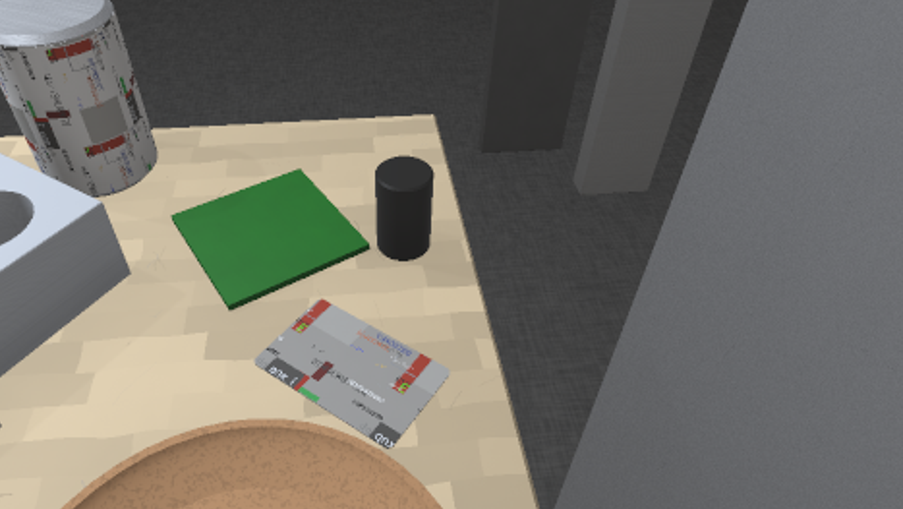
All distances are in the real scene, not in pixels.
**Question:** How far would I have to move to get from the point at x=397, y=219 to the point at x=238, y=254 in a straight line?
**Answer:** 9.6cm

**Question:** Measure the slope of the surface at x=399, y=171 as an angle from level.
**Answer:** 0°

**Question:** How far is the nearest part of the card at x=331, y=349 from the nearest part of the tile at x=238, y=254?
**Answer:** 2.0cm

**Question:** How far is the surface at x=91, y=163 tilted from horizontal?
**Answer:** 90°

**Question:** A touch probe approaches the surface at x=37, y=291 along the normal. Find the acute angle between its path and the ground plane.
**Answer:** 0°

